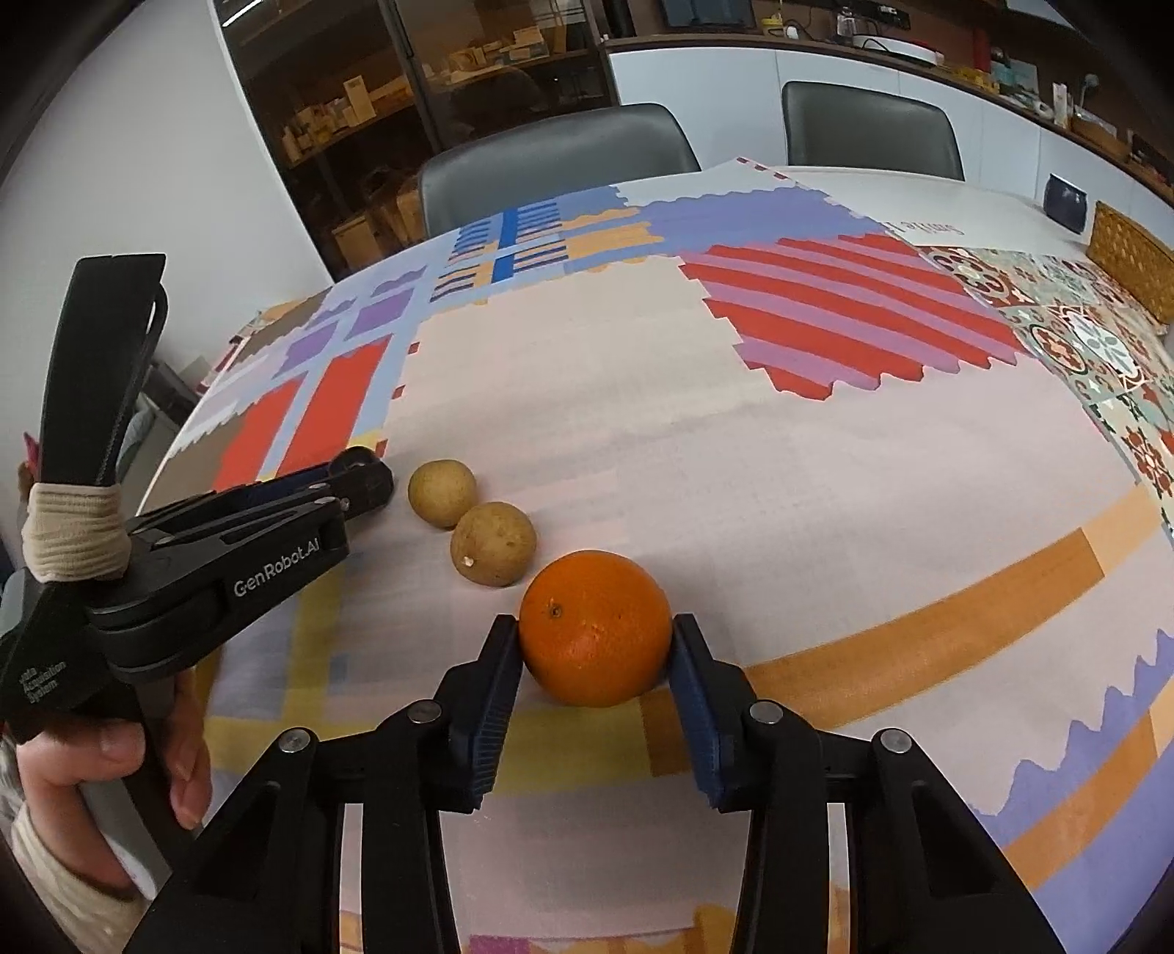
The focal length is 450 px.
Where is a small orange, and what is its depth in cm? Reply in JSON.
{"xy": [593, 617], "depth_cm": 10.0}
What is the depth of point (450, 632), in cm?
14.4
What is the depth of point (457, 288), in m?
0.326
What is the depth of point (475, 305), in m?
0.293
